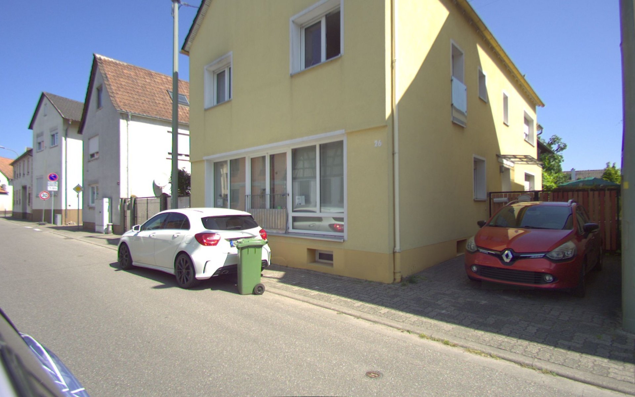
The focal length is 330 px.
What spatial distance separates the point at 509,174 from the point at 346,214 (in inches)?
369

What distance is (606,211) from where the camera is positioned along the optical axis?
8.55m

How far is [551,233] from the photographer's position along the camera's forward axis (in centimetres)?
520

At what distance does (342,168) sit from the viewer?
23.8ft

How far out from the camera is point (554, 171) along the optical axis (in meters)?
24.8

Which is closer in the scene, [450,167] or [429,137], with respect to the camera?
[429,137]

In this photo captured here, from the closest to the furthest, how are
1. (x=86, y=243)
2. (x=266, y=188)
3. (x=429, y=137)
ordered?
(x=429, y=137) < (x=266, y=188) < (x=86, y=243)

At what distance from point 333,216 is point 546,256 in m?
3.81

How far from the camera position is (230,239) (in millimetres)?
6129

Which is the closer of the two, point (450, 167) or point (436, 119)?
point (436, 119)

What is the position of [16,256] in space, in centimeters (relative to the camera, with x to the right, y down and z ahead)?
(-848, 165, 946)

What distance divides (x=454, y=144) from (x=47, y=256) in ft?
38.5

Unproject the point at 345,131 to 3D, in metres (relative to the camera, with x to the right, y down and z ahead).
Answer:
(0.66, -1.30, 6.65)

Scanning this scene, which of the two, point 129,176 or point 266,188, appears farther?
point 129,176

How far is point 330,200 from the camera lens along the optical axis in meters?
7.49

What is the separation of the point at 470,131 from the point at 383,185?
4.81m

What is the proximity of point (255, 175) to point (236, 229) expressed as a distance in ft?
11.1

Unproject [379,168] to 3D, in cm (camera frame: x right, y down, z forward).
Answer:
(125, -51, 613)

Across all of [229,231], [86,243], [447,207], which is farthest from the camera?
[86,243]

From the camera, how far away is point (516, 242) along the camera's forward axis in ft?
17.0

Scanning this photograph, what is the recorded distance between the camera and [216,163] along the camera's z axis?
1075cm

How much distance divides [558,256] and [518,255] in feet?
1.82

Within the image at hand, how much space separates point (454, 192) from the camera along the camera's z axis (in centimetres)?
829
